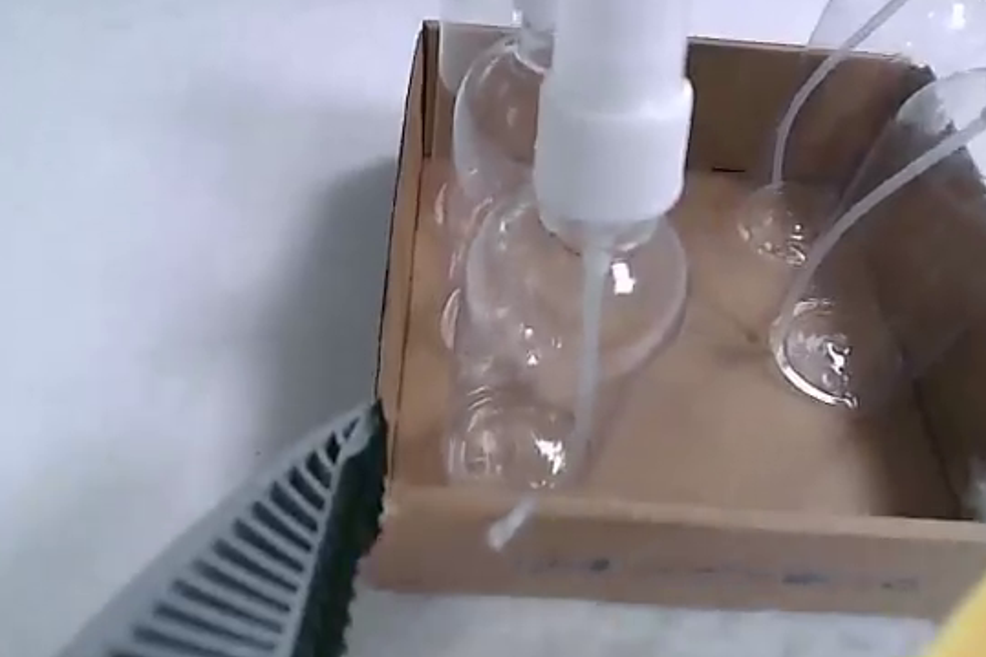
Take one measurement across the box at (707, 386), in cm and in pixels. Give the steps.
Actual size ≈ 16.3 cm
Edge pixels: (696, 604), (725, 43)
Size in the image = √((725 - 696)² + (604 - 43)²) = 562 px
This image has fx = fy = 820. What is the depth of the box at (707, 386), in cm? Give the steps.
Depth = focal length × actual size / size in the image = 820 × 16.3 / 562 = 23.8 cm
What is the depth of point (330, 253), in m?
0.267
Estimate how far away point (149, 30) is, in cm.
32.7
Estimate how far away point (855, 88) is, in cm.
21.9
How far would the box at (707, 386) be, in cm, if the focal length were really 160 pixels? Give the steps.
Depth = focal length × actual size / size in the image = 160 × 16.3 / 562 = 4.6 cm
